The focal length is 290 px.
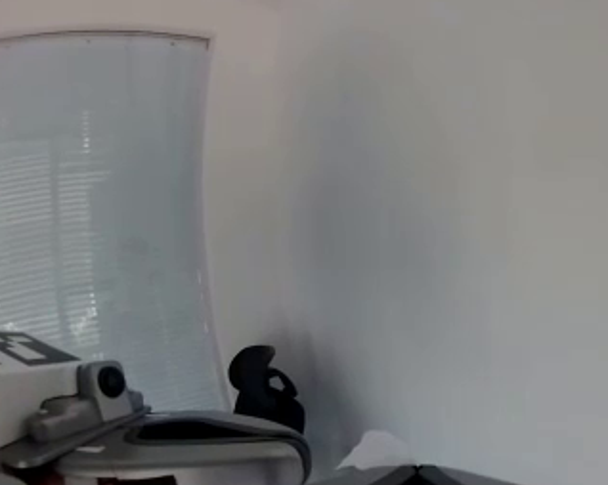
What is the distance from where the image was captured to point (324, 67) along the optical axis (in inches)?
35.78

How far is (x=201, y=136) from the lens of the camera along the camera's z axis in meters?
1.284

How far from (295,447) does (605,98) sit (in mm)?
462

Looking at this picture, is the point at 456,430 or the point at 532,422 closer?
the point at 532,422

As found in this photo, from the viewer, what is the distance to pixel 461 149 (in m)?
0.436

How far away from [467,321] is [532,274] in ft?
0.477

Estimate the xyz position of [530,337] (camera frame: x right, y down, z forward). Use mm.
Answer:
(309, 120, 300)

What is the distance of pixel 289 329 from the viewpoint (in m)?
1.179

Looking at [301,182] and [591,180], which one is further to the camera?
[301,182]

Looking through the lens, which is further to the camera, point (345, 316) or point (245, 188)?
point (245, 188)

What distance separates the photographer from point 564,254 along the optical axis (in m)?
0.267

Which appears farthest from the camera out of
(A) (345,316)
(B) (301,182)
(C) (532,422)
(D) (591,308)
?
(B) (301,182)

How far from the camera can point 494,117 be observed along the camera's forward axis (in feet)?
1.241

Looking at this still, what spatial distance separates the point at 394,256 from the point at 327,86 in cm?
58.7

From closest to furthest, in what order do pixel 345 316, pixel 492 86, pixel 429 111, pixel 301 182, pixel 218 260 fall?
pixel 492 86
pixel 429 111
pixel 345 316
pixel 301 182
pixel 218 260

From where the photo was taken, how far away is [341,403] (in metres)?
0.829

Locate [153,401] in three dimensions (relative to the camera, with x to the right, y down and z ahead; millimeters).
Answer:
(-610, 548, 1019)

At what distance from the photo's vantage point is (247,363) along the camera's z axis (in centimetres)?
92.2

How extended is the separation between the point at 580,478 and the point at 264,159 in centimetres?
146.5

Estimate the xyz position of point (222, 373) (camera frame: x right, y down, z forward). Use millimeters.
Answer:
(-351, 497, 1130)

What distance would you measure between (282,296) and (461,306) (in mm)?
896

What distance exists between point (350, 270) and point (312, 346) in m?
0.392

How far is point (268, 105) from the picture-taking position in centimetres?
138.6
